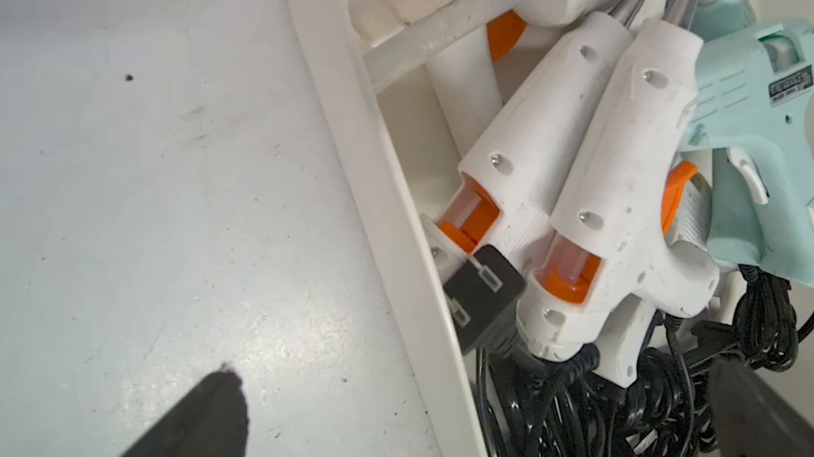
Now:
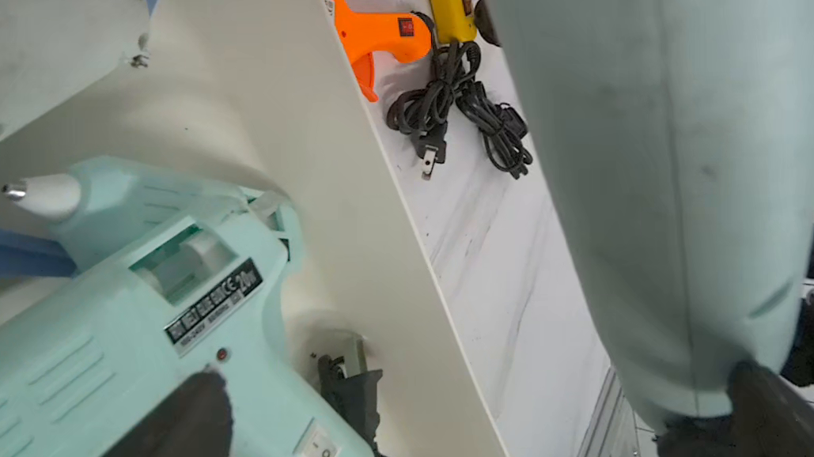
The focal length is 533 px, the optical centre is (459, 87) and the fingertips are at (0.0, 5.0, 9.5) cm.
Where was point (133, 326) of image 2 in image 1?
[759, 74]
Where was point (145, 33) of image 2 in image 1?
out of view
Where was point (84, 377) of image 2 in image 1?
[738, 90]
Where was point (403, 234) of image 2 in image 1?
out of view
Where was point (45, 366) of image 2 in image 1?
[728, 73]
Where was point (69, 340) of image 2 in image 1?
[737, 65]
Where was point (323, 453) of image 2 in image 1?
out of view
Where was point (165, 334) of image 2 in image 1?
[768, 89]
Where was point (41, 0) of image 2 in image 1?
out of view
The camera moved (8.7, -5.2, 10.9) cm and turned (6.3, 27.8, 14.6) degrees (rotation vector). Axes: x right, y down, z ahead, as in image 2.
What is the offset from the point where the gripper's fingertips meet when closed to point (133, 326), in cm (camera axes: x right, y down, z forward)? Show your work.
Same point in image 1: (759, 74)
Lens distortion: small
Without the rotation = (759, 74) rotated by (-6.3, -27.8, -14.6) degrees = (472, 96)
Parallax in x = 472 - 133 = 339 px
Pixels from centre = 472 - 459 = 13 px
Depth = (focal length × move right - pixels from centre × move ahead) / parallax = (533 × 8.7 - 13 × 10.9) / 339 = (4637.1 - 141.7) / 339 = 4495.4 / 339 = 13.3 cm
Right of the camera ≈ -8.2 cm
Down from the camera ≈ 5.6 cm
From the fingertips = (right, down, depth) - fingertips = (-8.2, 5.6, 13.3) - (0.0, 5.0, 9.5) = (-8.2, 0.6, 3.8) cm
Is that point where the fingertips would close? no
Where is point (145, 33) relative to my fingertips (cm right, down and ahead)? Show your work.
Same point in image 1: out of view, so can't triangulate
Depth ≈ 16.1 cm
Right of the camera = (x - centre x) × depth / focal length = (145 - 459) × 16.1 / 533 = -9.5 cm
Down from the camera = (y - centre y) × depth / focal length = (33 - 87) × 16.1 / 533 = -1.6 cm
From the fingertips = (right, down, depth) - fingertips = (-9.5, -1.6, 16.1) - (0.0, 5.0, 9.5) = (-9.5, -6.6, 6.6) cm
Is that point where the fingertips would close? no
